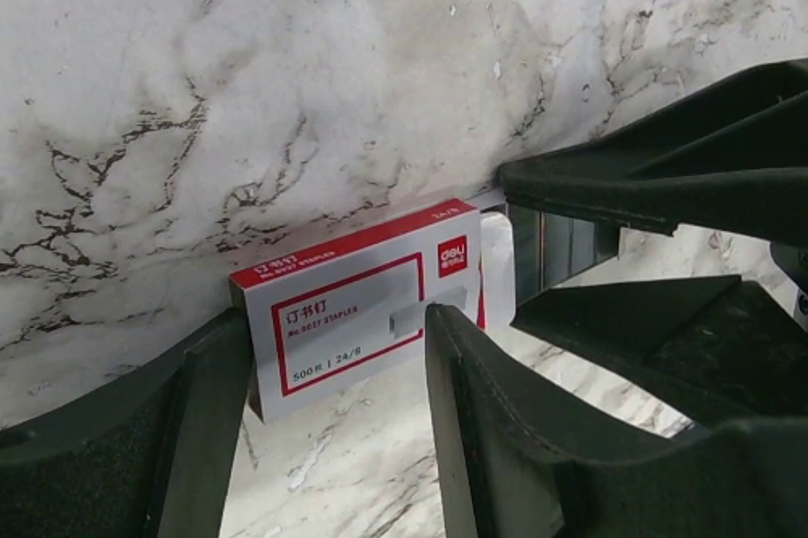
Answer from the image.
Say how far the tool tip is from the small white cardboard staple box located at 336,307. ~0.5 centimeters
